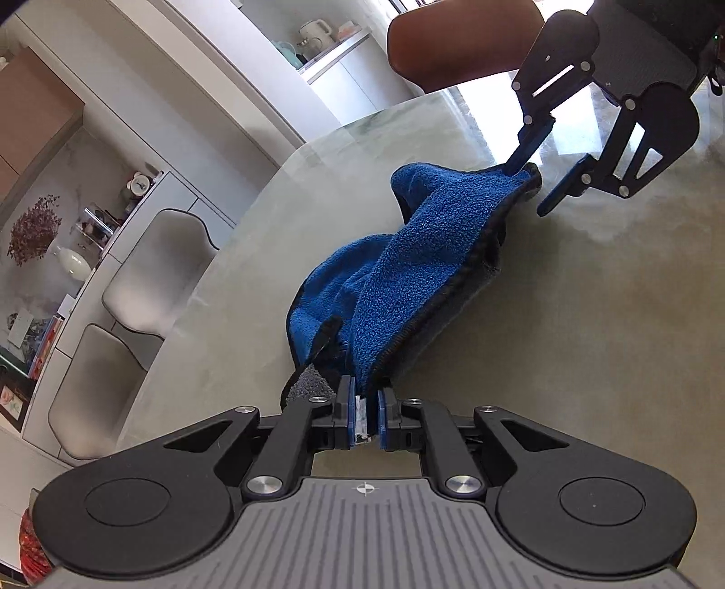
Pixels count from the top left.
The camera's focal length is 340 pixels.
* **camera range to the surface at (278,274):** 38 cm
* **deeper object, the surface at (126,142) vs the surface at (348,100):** The surface at (348,100)
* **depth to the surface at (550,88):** 15 cm
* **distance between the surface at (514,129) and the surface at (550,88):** 14 cm
